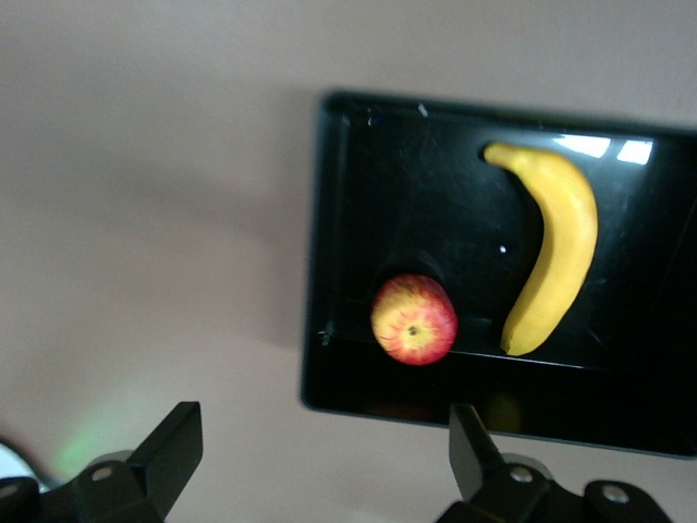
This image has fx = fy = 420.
- Would the claim 'the apple sits to the left of the banana from the camera's view' be a mistake?
a: yes
b: no
- b
- To make the apple's bounding box enclose the banana as well, do you extend it on the right or left side?
a: right
b: left
- a
